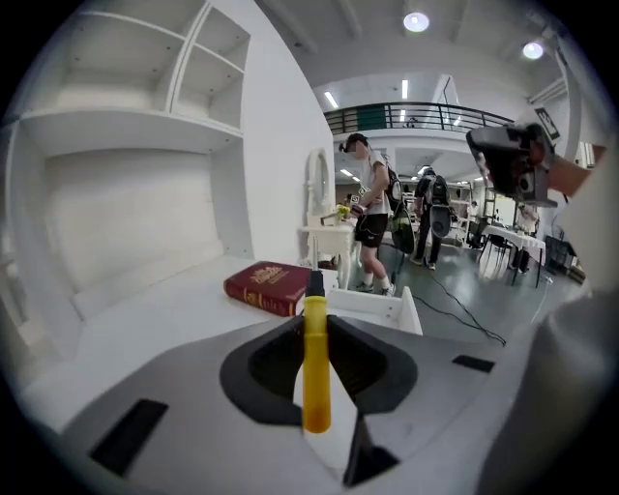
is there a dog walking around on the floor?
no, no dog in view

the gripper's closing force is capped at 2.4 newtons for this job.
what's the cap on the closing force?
2.4 newtons

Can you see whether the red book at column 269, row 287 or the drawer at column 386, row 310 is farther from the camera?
drawer

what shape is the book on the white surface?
it's a flat rectangular block.

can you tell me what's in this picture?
a gripper holds a yellow stick-like item with a black tip near a white shelf unit with a dark red book on it, while people stand in a big room behind.

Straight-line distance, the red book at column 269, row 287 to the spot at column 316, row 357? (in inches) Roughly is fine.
10

